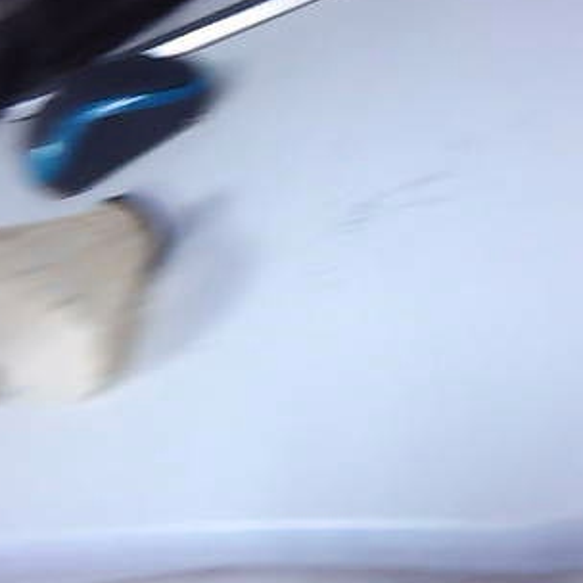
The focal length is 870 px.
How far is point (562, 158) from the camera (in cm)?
25.1
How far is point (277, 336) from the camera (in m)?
0.256
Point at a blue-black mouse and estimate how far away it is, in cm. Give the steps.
Pixel: (117, 106)
Edges: (28, 162), (188, 63)
Size in pixels = √((188 − 28)² + (162 − 63)²) = 188 px
Real size ≈ 8.5 cm
Depth = focal length × real size ÷ size in pixels = 870 × 8.5 ÷ 188 = 39.3 cm
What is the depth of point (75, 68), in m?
0.533
